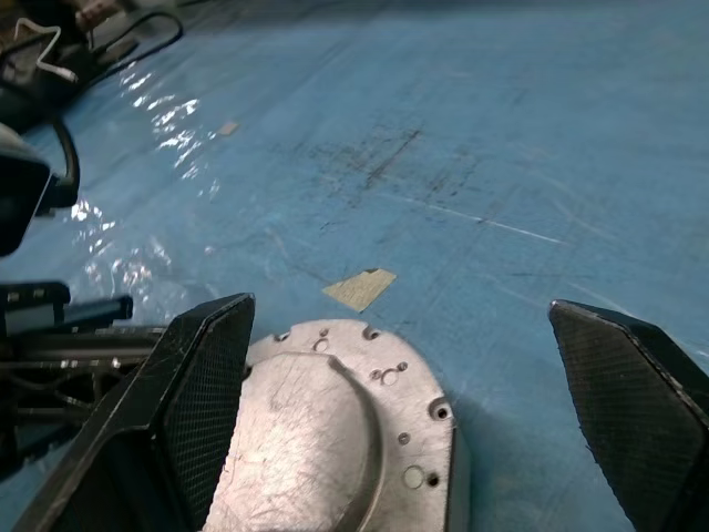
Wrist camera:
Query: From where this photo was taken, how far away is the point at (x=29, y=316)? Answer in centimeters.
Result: It's 15 centimeters away.
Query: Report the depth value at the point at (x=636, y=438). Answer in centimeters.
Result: Looks like 7 centimeters.
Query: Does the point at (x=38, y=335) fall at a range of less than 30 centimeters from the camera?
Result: yep
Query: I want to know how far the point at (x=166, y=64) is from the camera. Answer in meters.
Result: Its depth is about 0.65 meters.
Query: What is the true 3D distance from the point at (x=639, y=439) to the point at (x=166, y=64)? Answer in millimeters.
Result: Around 744 millimeters.
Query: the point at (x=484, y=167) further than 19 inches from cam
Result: nope
